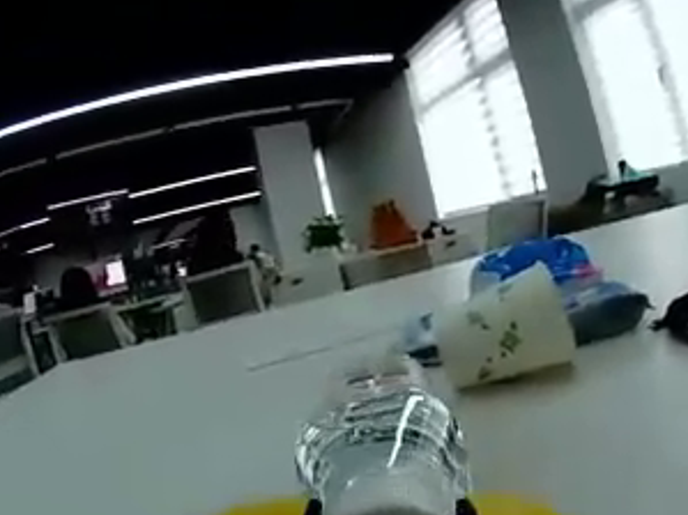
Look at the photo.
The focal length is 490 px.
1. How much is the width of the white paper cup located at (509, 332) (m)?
about 0.062 m
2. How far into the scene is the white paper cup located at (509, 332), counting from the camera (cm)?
about 31.8 cm
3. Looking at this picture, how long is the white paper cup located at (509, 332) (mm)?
about 87 mm
